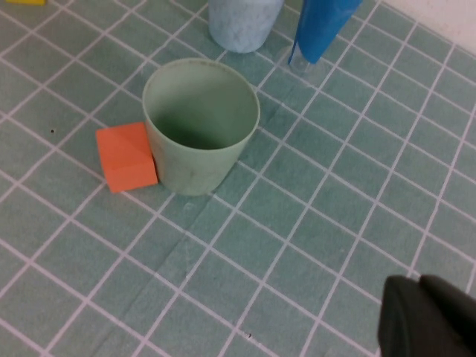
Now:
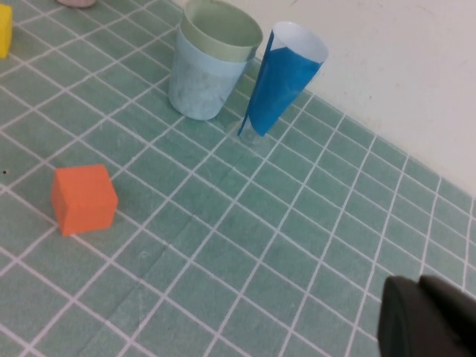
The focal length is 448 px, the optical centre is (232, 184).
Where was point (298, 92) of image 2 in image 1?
[353, 10]
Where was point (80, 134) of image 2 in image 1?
[122, 83]
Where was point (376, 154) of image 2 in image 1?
[452, 69]
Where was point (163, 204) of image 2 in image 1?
hidden
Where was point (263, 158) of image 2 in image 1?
[316, 89]
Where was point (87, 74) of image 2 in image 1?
[126, 11]
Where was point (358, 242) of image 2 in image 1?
[421, 177]
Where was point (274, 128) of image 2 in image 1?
[330, 49]
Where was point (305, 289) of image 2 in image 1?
[356, 233]
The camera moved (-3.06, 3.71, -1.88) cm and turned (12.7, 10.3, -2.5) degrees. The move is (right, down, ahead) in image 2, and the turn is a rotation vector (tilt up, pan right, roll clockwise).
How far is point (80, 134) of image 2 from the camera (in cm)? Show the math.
In image 1: (122, 83)
Lens distortion: small
Corrected for the turn = (122, 83) rotated by (-12.7, -10.3, 2.5) degrees = (38, 175)
Disparity in x = 38 - 80 = -42 px
Pixels from centre = 38 - 232 = -194 px
Depth = (focal length · move right - pixels from centre · move ahead) / disparity = (448 · (-3.06) - (-194) · (-1.88)) / (-42) = (-1370.88 - 364.72) / (-42) = -1735.6 / (-42) = 41.3 cm
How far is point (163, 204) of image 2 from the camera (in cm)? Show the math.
In image 1: hidden, so can't triangulate
Depth ≈ 39.3 cm
